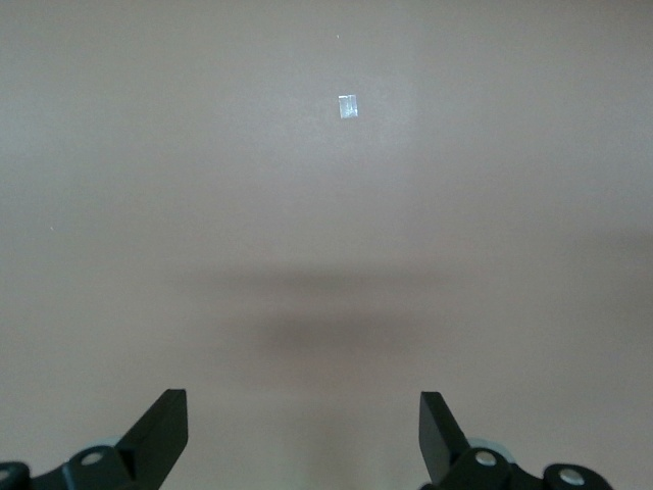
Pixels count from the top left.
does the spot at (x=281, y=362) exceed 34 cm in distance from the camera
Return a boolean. true
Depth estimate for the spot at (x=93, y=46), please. 53 cm
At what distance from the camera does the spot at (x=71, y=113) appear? 55 cm
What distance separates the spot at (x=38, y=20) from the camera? 53 cm
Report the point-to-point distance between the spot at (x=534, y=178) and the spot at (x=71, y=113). 66 cm
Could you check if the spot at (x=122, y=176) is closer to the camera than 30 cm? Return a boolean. false
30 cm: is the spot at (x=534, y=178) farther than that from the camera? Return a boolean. true
